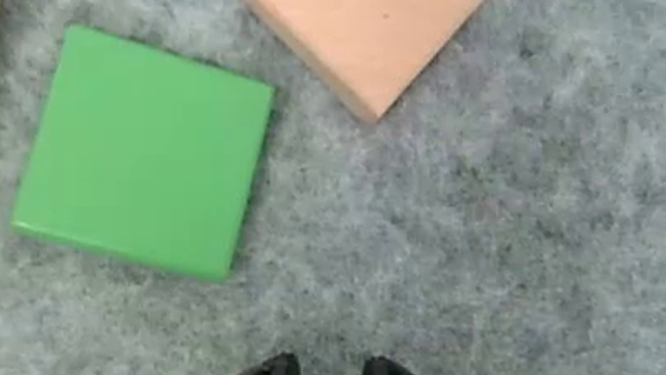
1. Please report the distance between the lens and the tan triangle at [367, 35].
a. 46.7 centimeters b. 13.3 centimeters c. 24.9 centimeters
b
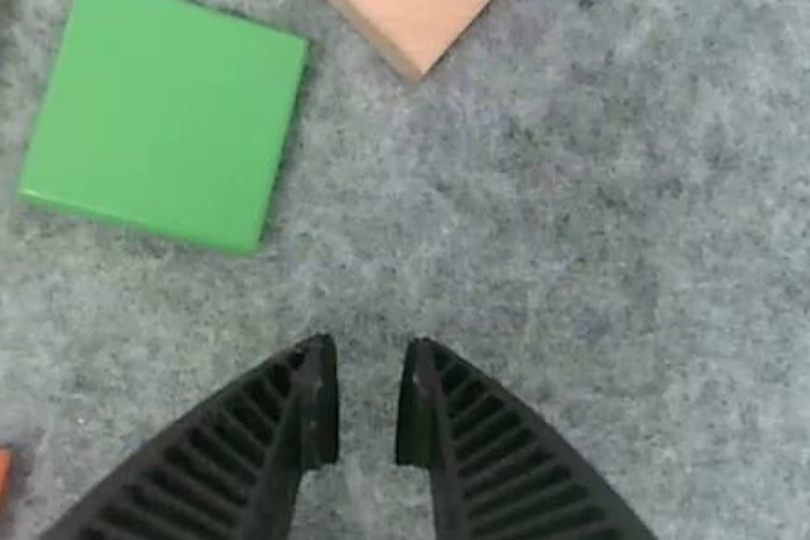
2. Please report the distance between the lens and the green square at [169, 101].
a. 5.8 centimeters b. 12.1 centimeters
b
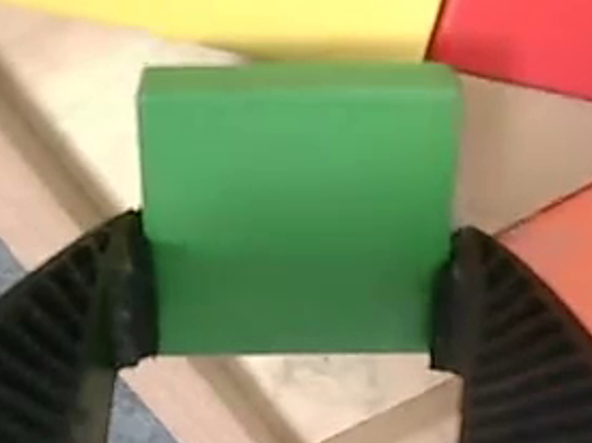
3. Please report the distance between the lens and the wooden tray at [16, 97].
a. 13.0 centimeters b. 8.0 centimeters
a
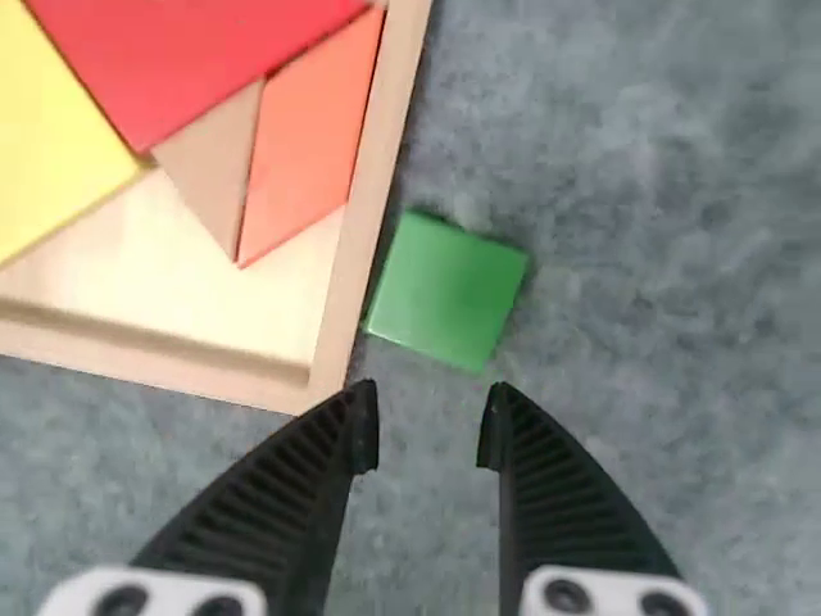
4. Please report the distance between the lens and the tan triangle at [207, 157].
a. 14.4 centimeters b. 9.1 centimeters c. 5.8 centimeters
a
